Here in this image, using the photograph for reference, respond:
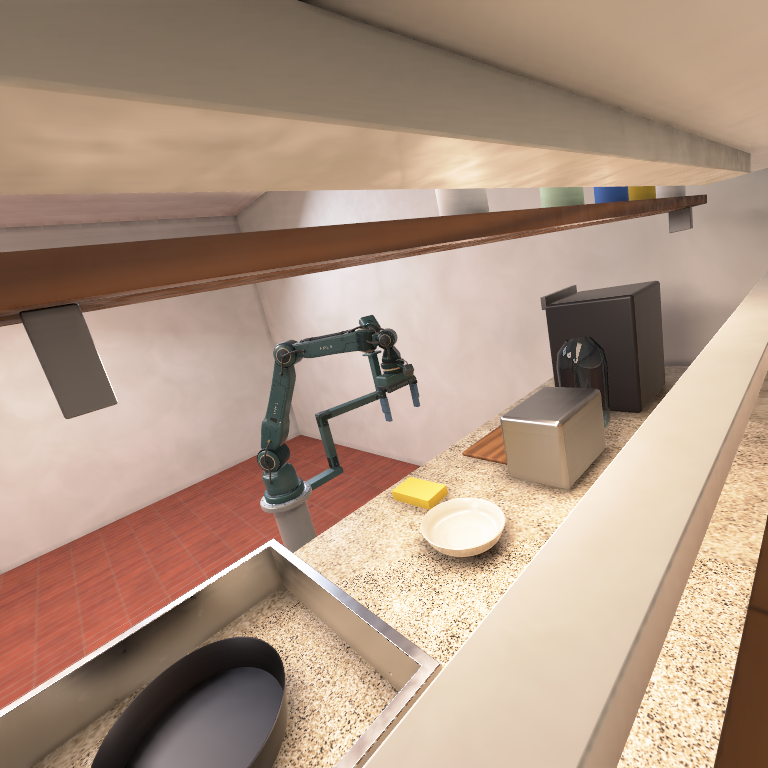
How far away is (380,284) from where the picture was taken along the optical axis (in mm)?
2988

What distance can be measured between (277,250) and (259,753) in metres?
0.645

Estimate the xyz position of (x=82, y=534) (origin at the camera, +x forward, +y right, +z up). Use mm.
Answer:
(3500, -2716, -1356)

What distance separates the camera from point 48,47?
0.096 metres

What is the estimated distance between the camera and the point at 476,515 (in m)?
0.989

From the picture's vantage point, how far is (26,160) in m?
0.127

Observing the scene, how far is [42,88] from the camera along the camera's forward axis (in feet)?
0.315

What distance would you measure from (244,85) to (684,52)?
30.5cm

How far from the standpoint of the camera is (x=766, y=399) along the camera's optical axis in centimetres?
126.5

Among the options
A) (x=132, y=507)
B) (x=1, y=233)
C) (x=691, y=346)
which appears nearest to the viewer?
(x=691, y=346)

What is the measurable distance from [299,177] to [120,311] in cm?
423.7

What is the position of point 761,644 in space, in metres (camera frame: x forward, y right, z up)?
(0.217, 0.211, -0.146)

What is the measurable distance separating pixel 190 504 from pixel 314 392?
161.2 cm

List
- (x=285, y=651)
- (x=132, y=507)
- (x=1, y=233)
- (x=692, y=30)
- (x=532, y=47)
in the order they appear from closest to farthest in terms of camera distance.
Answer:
(x=532, y=47)
(x=692, y=30)
(x=285, y=651)
(x=1, y=233)
(x=132, y=507)

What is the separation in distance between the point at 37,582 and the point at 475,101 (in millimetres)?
4129

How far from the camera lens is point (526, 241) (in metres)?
2.070

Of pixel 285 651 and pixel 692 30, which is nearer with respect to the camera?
pixel 692 30

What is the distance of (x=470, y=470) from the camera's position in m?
1.251

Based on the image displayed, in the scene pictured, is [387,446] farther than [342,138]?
Yes

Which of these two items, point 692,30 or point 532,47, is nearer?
point 532,47

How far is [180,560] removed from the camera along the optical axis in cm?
277.0

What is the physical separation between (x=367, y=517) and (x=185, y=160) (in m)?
1.079

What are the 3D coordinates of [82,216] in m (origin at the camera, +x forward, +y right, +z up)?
(3.264, -2.533, 1.407)
